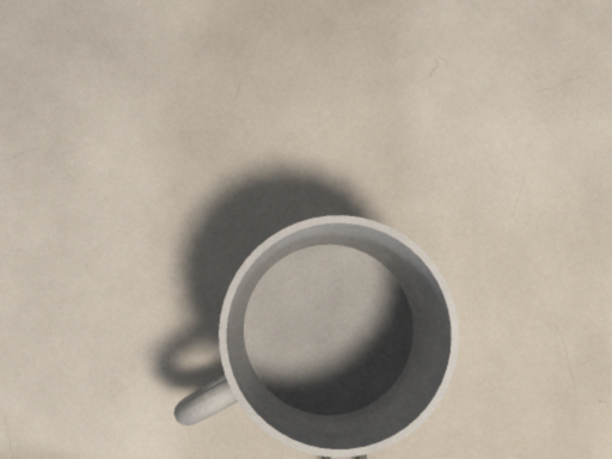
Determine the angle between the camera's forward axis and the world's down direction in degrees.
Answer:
5
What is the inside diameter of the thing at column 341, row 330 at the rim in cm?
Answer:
8
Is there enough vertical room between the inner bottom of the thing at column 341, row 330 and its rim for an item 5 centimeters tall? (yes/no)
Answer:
Yes.
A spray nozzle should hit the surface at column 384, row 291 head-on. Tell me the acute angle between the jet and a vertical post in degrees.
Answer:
0
